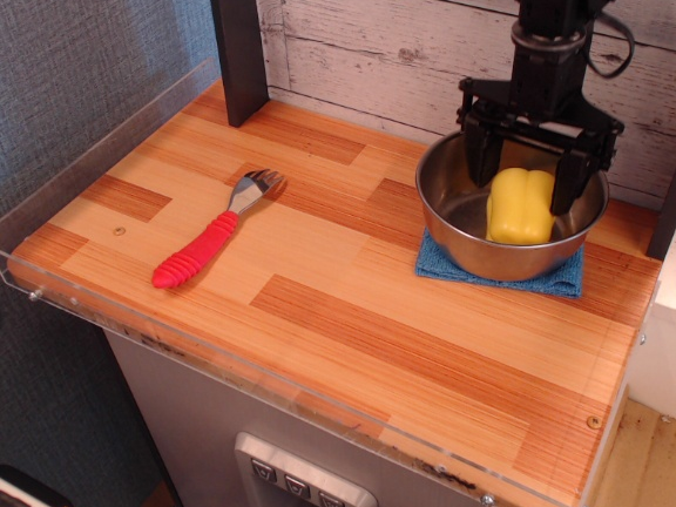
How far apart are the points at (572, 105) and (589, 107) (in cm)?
1.0
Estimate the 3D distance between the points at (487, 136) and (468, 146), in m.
0.014
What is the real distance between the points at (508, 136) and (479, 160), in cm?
2.4
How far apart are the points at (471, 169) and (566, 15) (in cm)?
12.3
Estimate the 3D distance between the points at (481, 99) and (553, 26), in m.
0.080
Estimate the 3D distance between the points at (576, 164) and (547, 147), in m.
0.024
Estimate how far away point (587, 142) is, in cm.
41.1
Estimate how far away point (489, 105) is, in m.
0.441
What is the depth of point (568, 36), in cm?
37.9
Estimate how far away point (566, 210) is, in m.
0.440
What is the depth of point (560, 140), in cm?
42.4
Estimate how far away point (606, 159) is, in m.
0.411
